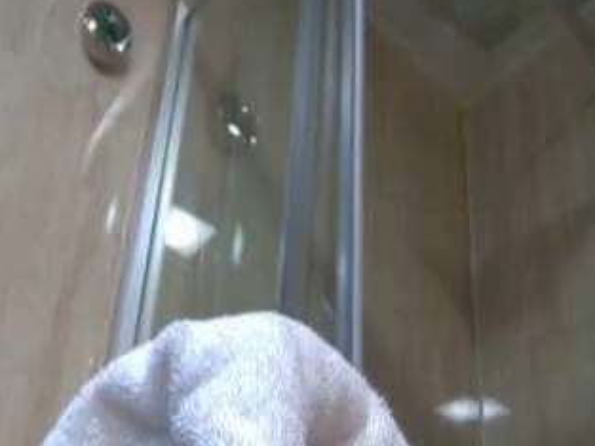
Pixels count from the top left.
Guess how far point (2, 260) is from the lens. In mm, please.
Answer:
827 mm
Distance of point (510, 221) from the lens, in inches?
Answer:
58.0 in
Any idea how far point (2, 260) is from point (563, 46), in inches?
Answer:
49.8 in
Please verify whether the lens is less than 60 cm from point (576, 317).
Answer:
No
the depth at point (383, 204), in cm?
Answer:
137.8 cm
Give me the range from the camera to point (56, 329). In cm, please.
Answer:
85.0 cm
